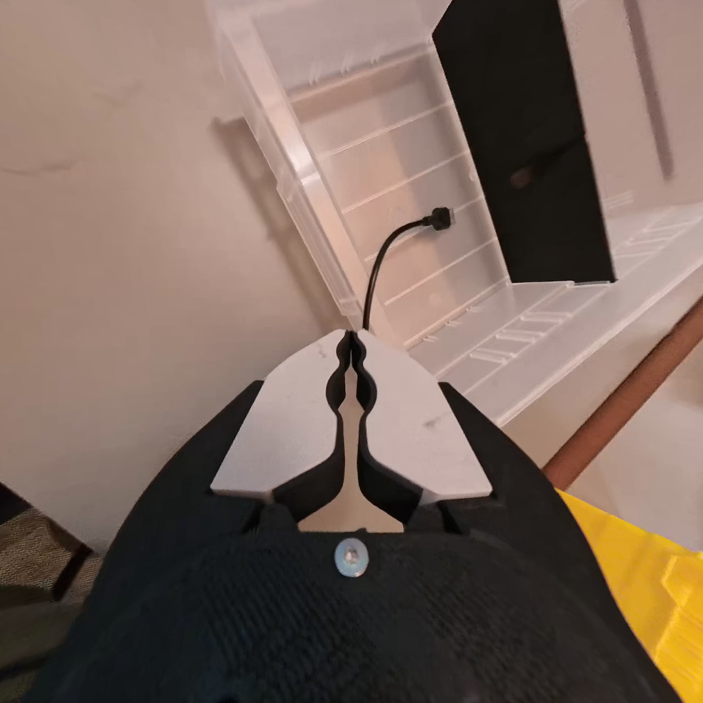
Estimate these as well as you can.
Query: What's the camera's distance to the black divider at (525, 133)? Use a full sentence.
Result: Relative to the camera, the black divider at (525, 133) sits at a depth of 0.182 m.
Query: What's the camera's distance to the surface at (259, 82)? Use a full sentence.
Result: Relative to the camera, the surface at (259, 82) sits at a depth of 0.130 m.
Query: What's the camera's distance to the surface at (631, 394)? Use a full sentence.
Result: Relative to the camera, the surface at (631, 394) sits at a depth of 0.335 m.
Query: What's the camera's distance to the surface at (266, 696)? Use a full sentence.
Result: Relative to the camera, the surface at (266, 696) sits at a depth of 0.037 m.
Query: What's the camera's distance to the surface at (191, 236)? Use a full sentence.
Result: Relative to the camera, the surface at (191, 236) sits at a depth of 0.171 m.
Query: What's the camera's distance to the surface at (321, 473)? Use a full sentence.
Result: Relative to the camera, the surface at (321, 473) sits at a depth of 0.069 m.
